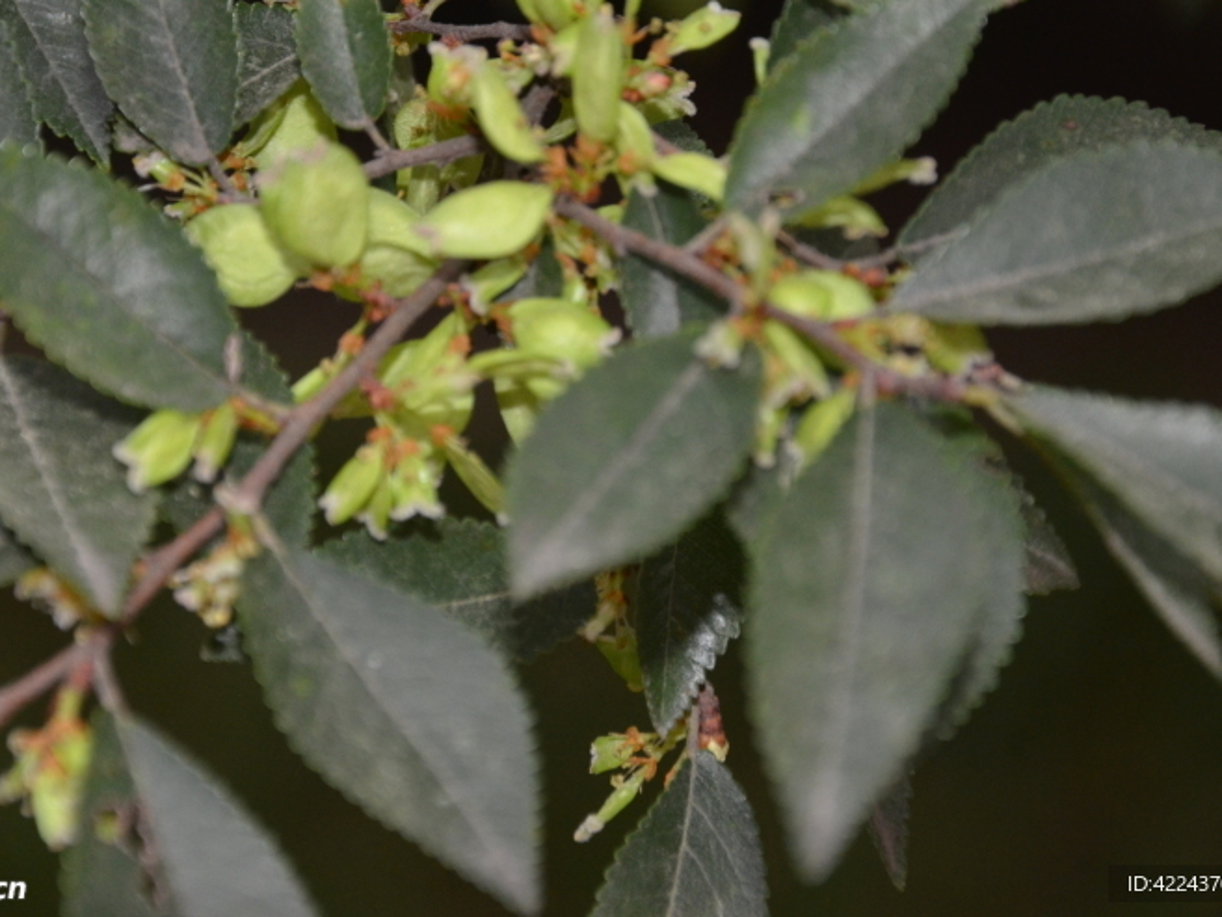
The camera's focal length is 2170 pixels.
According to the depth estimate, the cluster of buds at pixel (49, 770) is 167 millimeters from the camera.
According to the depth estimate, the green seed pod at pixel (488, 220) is 174 millimeters from the camera.
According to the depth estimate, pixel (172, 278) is 176 millimeters from the camera.
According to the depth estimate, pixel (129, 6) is 201 millimeters from the camera.
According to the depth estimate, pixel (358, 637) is 169 millimeters from the camera.
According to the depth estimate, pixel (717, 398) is 163 millimeters from the camera.
